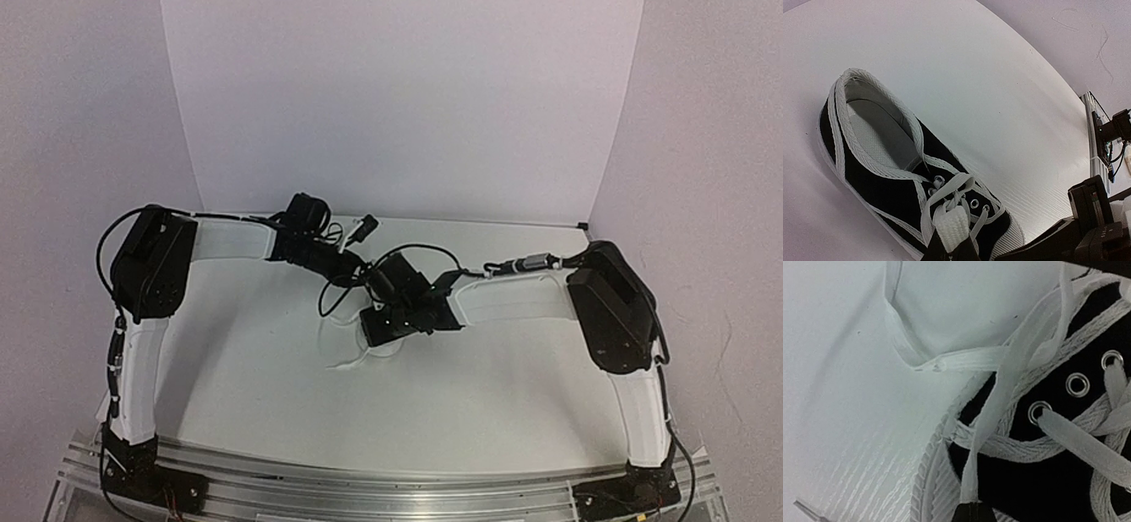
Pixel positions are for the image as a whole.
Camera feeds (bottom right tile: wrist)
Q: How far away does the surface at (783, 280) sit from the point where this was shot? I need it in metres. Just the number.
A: 0.183
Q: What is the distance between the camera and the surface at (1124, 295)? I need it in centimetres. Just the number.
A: 8.9
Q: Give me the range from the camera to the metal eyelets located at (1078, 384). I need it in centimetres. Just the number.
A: 9.8
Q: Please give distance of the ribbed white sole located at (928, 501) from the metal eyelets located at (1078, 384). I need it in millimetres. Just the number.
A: 67
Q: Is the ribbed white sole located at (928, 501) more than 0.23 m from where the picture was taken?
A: No
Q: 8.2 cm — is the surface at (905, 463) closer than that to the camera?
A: No
